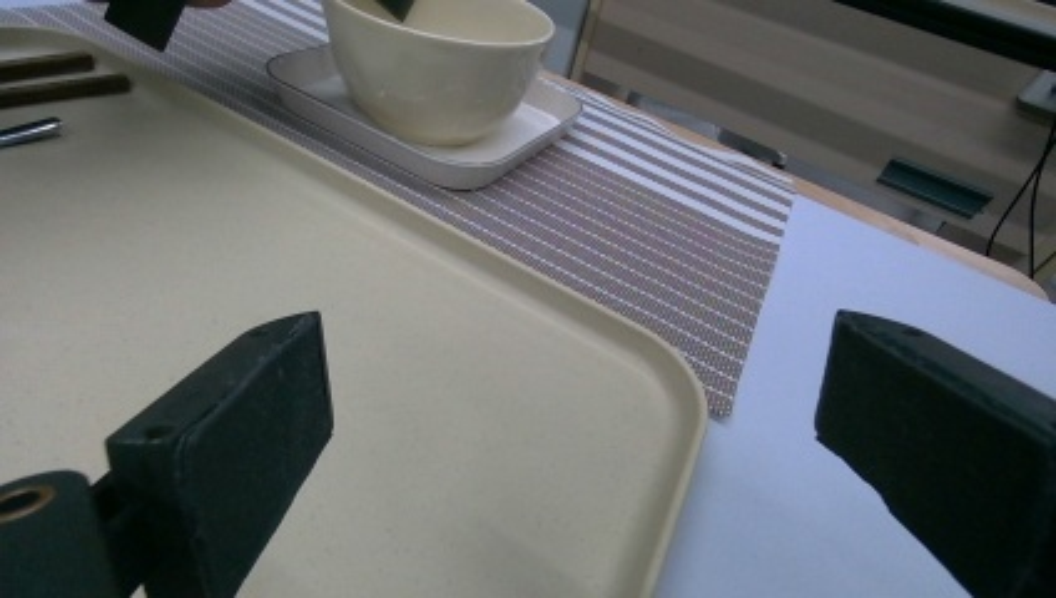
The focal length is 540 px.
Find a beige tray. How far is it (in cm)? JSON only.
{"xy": [496, 484], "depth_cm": 15.5}
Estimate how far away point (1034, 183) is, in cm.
109.0
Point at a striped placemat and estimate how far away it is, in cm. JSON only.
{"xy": [638, 215], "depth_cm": 29.7}
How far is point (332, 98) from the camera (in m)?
0.314
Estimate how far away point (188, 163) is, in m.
0.235
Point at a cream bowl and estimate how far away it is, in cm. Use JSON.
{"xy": [437, 71], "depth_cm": 25.8}
